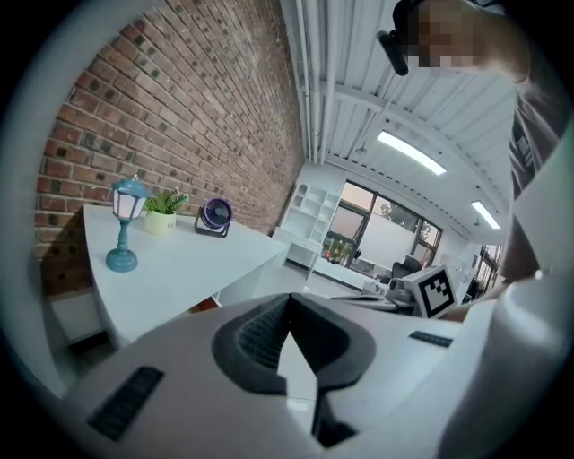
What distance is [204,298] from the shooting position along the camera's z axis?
9.56 inches

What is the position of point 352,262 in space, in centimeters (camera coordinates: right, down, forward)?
(170.0, 85.8, 328.8)

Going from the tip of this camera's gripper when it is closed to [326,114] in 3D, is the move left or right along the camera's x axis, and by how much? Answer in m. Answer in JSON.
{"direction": "right", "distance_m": 0.518}

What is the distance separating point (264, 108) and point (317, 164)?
2.333m

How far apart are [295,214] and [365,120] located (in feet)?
7.317

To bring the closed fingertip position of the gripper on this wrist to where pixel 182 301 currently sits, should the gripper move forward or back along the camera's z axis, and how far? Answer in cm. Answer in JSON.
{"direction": "forward", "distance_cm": 9.4}

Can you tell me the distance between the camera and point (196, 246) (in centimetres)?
45.4

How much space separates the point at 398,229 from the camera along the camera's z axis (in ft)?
10.162

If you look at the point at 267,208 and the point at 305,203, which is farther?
the point at 305,203

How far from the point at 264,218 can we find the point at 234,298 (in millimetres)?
1403

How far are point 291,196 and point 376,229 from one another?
2351 millimetres

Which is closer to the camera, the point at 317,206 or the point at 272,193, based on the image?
the point at 272,193

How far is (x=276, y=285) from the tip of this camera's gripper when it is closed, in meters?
1.976

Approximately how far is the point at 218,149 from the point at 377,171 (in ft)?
11.254

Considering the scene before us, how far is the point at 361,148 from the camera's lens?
6.054 ft

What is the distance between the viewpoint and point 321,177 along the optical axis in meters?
3.024

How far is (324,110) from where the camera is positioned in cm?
148.6

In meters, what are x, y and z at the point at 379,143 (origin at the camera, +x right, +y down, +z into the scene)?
(1.671, -1.558, 1.940)

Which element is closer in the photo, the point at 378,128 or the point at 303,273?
the point at 378,128

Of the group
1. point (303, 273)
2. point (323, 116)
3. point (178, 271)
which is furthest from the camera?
point (303, 273)

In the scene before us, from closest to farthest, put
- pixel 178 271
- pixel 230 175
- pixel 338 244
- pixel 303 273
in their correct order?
pixel 178 271, pixel 230 175, pixel 303 273, pixel 338 244

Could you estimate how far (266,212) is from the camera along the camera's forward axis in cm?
218.3

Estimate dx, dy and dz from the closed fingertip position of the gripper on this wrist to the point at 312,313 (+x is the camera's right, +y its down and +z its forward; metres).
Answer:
(0.007, -0.002, -0.036)

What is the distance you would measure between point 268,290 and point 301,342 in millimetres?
1808

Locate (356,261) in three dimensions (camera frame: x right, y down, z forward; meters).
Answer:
(1.798, 0.836, 3.277)

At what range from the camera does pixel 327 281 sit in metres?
2.951

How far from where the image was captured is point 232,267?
0.438 meters
